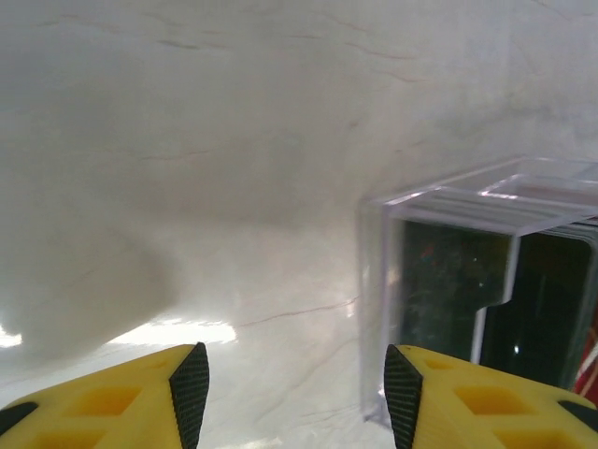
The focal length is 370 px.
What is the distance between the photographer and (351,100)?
0.115m

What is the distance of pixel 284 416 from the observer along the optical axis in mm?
141

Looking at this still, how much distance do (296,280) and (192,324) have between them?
37mm

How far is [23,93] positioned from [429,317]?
5.28 inches

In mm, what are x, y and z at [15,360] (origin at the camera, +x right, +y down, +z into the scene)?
(-69, 33, 89)

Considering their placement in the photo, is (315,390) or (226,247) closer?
(226,247)

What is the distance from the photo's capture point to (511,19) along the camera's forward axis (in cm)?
14.0

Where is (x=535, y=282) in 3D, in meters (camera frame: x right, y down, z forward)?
(0.071, 0.017, 0.107)

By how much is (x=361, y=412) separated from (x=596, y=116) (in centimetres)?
19.4

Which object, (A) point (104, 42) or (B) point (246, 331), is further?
(B) point (246, 331)

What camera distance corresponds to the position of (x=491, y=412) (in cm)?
6.9

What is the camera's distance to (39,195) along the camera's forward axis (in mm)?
82

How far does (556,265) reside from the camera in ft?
0.338

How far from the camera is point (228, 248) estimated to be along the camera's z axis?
4.29 inches

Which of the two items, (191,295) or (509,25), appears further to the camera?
(509,25)

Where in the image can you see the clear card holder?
(440, 215)

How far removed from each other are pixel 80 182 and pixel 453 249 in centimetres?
10.8

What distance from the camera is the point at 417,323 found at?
0.461ft
